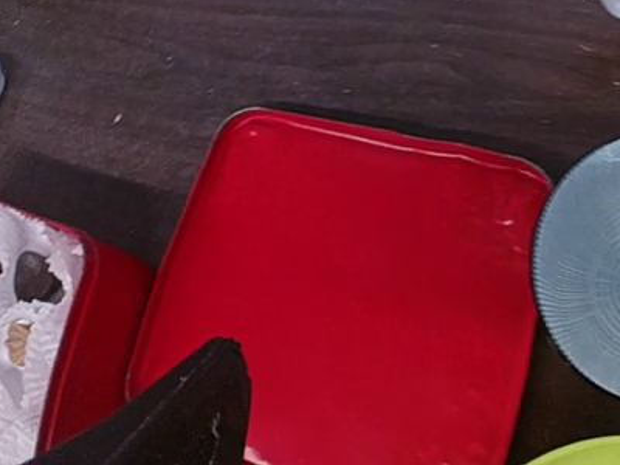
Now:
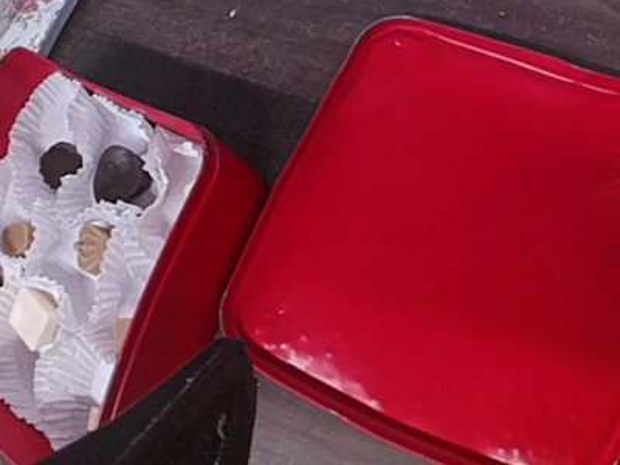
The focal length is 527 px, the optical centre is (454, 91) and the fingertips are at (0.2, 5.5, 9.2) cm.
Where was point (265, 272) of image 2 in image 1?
[159, 353]
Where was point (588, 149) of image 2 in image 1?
[431, 213]
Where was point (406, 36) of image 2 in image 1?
[261, 125]
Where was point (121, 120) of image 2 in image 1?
[30, 227]
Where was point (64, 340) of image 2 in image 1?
[5, 427]
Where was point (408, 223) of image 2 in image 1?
[275, 299]
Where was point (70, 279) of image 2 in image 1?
[7, 373]
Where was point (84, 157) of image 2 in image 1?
[3, 263]
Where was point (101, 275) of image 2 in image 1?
[26, 367]
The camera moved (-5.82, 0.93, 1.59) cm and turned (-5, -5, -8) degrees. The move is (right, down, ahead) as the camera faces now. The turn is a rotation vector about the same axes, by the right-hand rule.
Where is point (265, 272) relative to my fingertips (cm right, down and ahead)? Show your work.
In image 1: (159, 353)
Lens distortion: too large to triangulate
Depth ≈ 22.4 cm
Right of the camera ≈ -8.7 cm
Down from the camera ≈ 8.4 cm
Offset = (right, down, depth) − fingertips = (-8.7, 8.4, 22.4) − (0.2, 5.5, 9.2) = (-8.9, 2.9, 13.2) cm
Is that point where the fingertips would close? no
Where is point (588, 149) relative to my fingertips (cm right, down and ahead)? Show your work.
In image 1: (431, 213)
Lens distortion: small
Corrected for the turn = (431, 213) rotated by (5, 5, 8) degrees = (464, 164)
Shift in x = 464 − 588 = -124 px
Pixels from centre = 464 − 454 = 10 px
Depth = (focal length × move right − pixels from centre × move ahead) / shift = (527 × (-5.82) − 10 × 1.59) / (-124) = (-3067.14 − 15.9) / (-124) = -3083.04 / (-124) = 24.9 cm
Right of the camera ≈ 6.5 cm
Down from the camera ≈ 2.8 cm
Offset = (right, down, depth) − fingertips = (6.5, 2.8, 24.9) − (0.2, 5.5, 9.2) = (6.3, -2.7, 15.7) cm
Is that point where the fingertips would close? no
